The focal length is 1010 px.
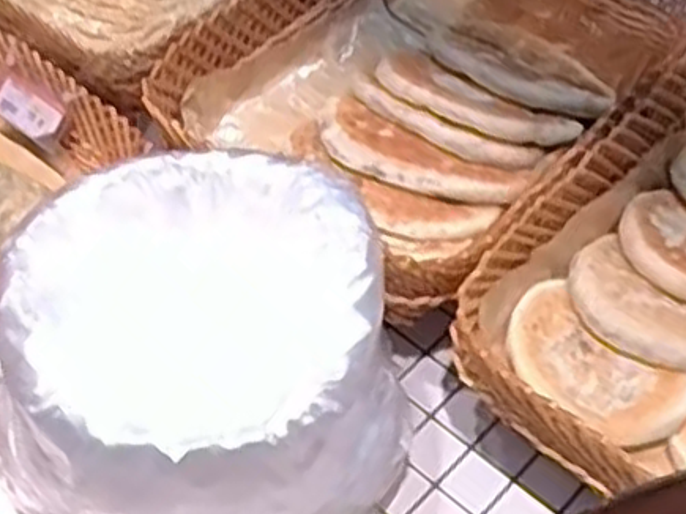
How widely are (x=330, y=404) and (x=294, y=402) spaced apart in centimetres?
1.9

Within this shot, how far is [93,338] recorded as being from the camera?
0.532 metres

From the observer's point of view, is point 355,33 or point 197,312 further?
point 355,33

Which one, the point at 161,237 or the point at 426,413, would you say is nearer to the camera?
the point at 161,237

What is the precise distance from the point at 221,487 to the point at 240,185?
0.189 m

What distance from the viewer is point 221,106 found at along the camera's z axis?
2.514 ft

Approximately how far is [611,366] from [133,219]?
315 mm

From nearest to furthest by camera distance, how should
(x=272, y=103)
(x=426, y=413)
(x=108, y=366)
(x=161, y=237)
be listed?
1. (x=108, y=366)
2. (x=161, y=237)
3. (x=426, y=413)
4. (x=272, y=103)

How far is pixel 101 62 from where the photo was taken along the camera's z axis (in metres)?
0.737

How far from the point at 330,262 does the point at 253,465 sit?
11.8 centimetres

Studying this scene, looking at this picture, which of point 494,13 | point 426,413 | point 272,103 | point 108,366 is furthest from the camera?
point 494,13

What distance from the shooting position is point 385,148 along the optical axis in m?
0.737

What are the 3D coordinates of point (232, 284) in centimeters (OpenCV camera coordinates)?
(-6.3, 1.6, 56.6)

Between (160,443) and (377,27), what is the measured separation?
465 millimetres

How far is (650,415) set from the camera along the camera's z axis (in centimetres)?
62.8

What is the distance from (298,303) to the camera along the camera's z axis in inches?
21.58

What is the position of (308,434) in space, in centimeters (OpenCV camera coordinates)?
(-1.8, 9.1, 52.0)

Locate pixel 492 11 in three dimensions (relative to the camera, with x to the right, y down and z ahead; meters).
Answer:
(0.128, -0.212, 0.889)

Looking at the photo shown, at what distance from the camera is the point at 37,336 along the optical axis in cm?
52.8

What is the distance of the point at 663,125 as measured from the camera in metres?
0.761

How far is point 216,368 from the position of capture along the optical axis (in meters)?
0.530

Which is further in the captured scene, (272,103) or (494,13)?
(494,13)

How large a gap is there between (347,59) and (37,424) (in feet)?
1.416
